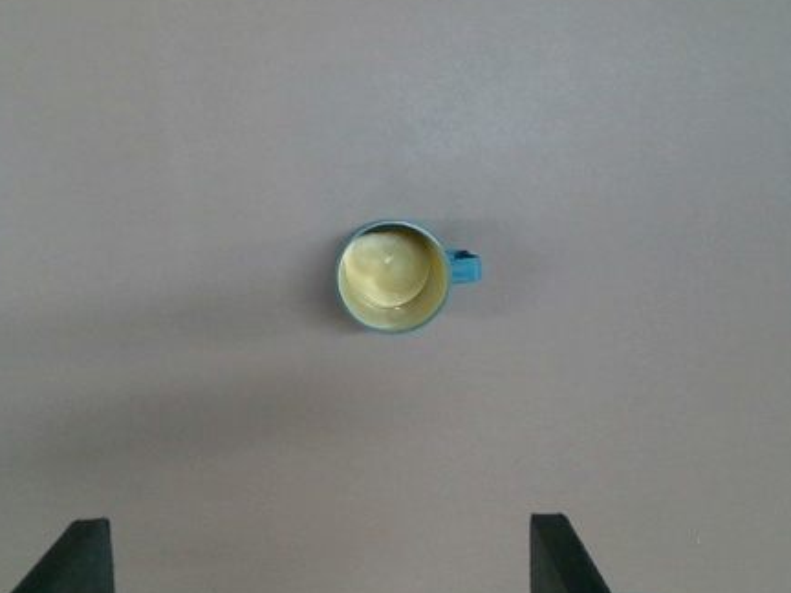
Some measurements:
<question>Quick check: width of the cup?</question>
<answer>9.7 centimeters</answer>
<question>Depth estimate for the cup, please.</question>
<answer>59.7 centimeters</answer>
